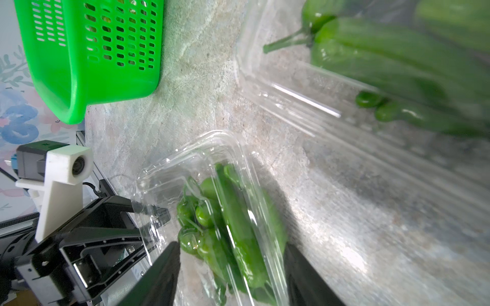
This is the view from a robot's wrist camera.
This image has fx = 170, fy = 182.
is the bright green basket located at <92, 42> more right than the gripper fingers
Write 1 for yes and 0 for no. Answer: 0
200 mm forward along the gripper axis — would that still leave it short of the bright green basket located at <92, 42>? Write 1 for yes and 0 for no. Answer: 0
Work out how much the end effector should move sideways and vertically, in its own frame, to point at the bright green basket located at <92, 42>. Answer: left by 124 mm and up by 101 mm
